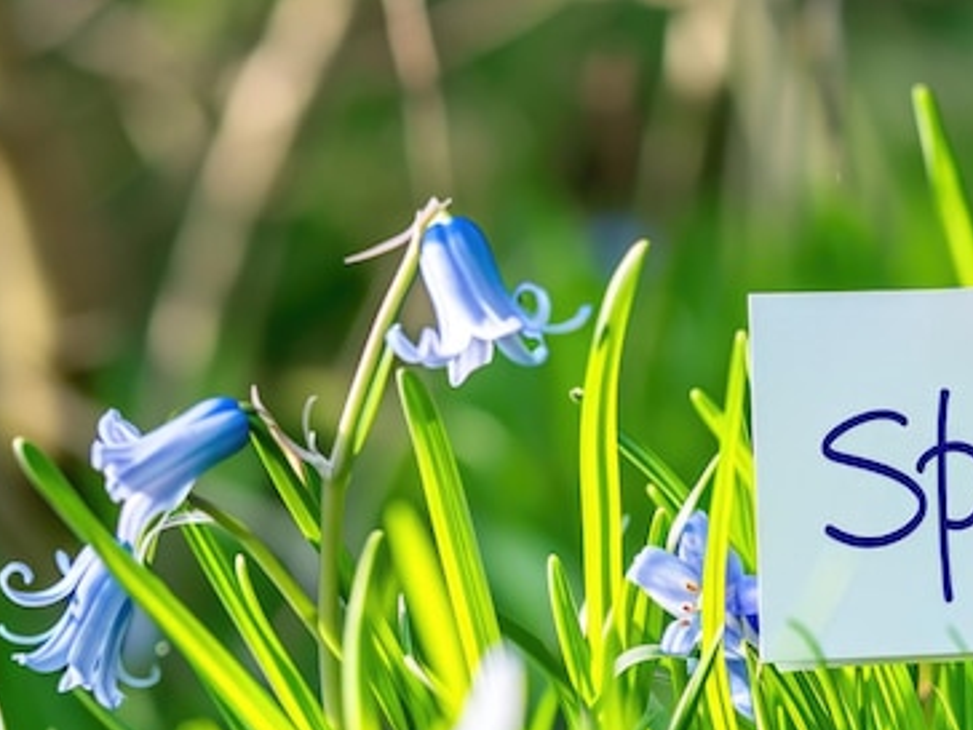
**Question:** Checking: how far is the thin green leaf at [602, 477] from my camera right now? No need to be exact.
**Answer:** 48 centimeters

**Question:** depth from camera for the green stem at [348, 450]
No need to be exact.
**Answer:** 46 centimeters

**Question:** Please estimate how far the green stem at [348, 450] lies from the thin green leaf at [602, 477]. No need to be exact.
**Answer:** 4 centimeters

